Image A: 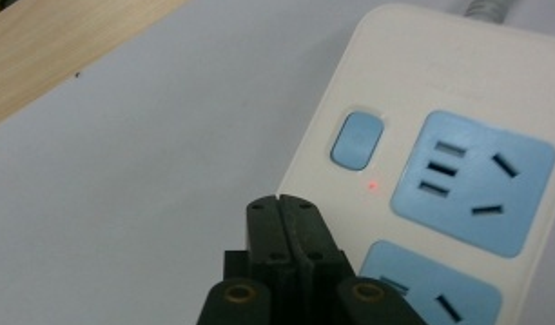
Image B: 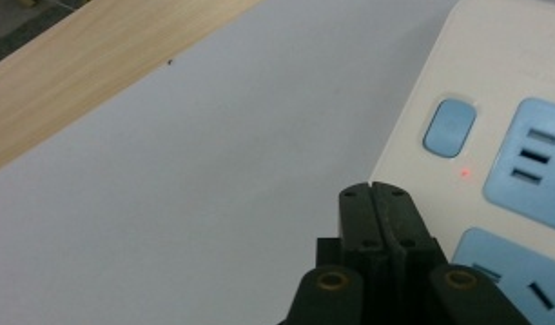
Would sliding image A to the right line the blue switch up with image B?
yes

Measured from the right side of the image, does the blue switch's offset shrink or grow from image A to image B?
shrink

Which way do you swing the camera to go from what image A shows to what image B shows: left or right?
left

